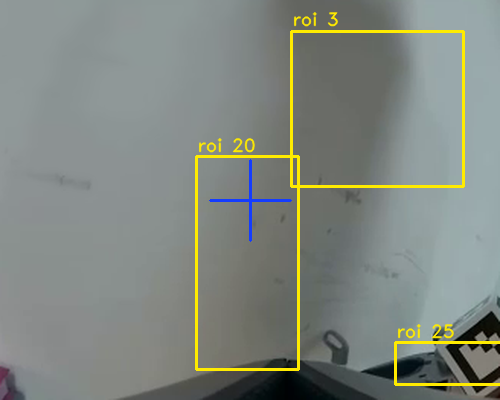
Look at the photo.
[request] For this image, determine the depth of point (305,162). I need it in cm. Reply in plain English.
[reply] Looking through the camera, point (305,162) is about 23.7 centimetres away.
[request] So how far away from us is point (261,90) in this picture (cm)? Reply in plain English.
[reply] Relative to the camera, point (261,90) sits at a depth of 21.9 centimetres.
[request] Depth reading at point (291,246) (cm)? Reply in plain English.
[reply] The distance between the lens and point (291,246) is 23.5 centimetres.
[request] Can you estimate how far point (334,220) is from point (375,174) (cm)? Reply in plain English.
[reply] In the real scene, point (375,174) and point (334,220) are separated by 8.8 centimetres, point to point.
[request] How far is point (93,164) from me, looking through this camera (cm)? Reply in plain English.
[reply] The range from the camera to point (93,164) is 17.7 centimetres.
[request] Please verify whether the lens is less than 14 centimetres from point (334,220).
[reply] No
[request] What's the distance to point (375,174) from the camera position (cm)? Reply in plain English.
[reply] From where the picture was taken, point (375,174) is about 27.1 centimetres away.
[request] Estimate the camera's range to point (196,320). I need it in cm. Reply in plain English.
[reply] Point (196,320) sits 20.4 centimetres from the camera.
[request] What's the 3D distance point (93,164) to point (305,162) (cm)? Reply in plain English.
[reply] The Euclidean distance from point (93,164) to point (305,162) measures 19.2 centimetres.
